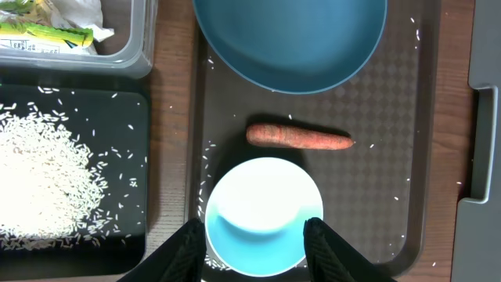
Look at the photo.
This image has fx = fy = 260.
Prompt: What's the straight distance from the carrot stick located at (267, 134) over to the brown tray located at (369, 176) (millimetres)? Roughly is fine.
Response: 152mm

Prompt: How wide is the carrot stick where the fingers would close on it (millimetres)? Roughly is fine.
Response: 22mm

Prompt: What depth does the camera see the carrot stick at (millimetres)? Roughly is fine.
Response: 269mm

